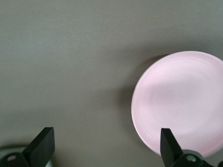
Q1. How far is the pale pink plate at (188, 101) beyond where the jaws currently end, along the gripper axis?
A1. That'd be 17.4 centimeters.

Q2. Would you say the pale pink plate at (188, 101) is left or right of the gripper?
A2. Right, as far as I can tell.

